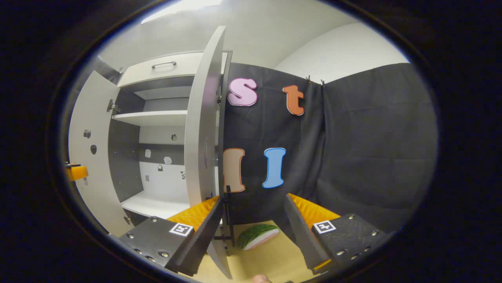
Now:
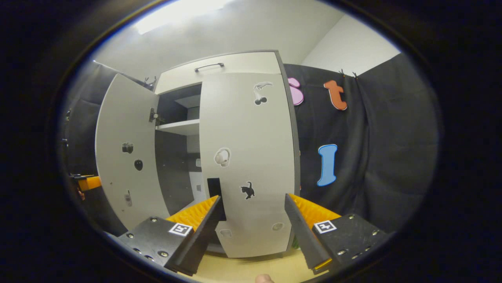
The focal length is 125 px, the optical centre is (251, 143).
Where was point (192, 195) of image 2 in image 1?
[142, 185]
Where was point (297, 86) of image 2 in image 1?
[253, 88]
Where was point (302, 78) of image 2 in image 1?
[261, 80]
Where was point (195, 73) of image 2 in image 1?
[151, 70]
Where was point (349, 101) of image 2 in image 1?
[308, 107]
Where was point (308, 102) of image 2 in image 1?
[261, 104]
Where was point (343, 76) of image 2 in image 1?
[309, 82]
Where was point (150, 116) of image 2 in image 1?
[108, 106]
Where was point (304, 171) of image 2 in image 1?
[248, 172]
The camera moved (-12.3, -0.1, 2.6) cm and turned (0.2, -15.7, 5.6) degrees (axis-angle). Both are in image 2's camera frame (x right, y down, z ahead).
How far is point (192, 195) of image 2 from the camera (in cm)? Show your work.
In image 1: (142, 185)
Lens distortion: too large to triangulate
Depth by eye ~ 60.7 cm
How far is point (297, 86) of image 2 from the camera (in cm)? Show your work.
In image 1: (253, 88)
Lens distortion: too large to triangulate
Depth by eye ~ 69.9 cm
